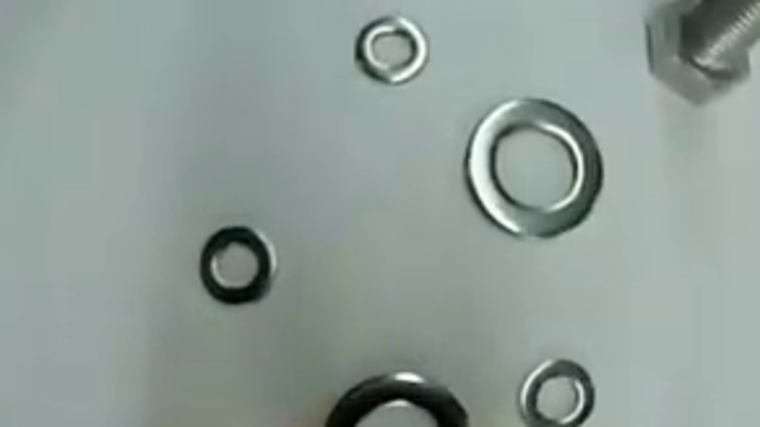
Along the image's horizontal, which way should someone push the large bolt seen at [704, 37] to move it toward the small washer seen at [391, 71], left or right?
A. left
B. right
A
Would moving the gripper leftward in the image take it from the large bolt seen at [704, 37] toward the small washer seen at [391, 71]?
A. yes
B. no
A
